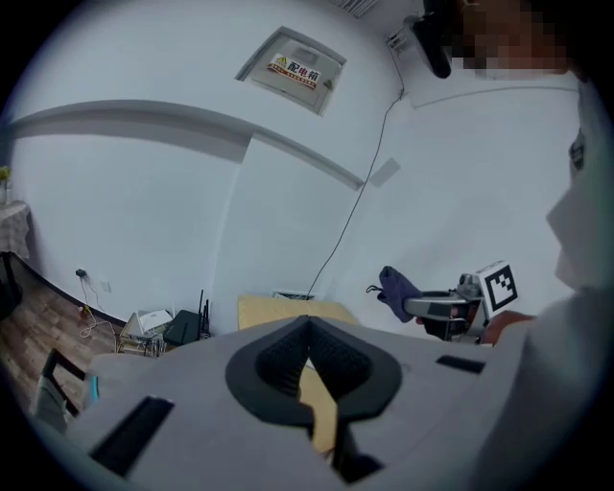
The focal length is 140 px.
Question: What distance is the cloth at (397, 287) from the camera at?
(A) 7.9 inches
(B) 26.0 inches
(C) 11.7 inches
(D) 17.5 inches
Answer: (A) 7.9 inches

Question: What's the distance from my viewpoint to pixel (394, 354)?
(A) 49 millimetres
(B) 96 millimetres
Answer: (A) 49 millimetres

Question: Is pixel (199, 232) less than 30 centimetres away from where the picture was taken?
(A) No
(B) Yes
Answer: (A) No

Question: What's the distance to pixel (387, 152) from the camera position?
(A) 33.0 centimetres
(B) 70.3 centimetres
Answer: (B) 70.3 centimetres

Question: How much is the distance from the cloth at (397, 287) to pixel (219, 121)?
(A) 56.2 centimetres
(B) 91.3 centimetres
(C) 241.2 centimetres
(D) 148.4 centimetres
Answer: (B) 91.3 centimetres

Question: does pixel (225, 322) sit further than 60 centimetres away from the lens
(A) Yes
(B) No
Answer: (A) Yes

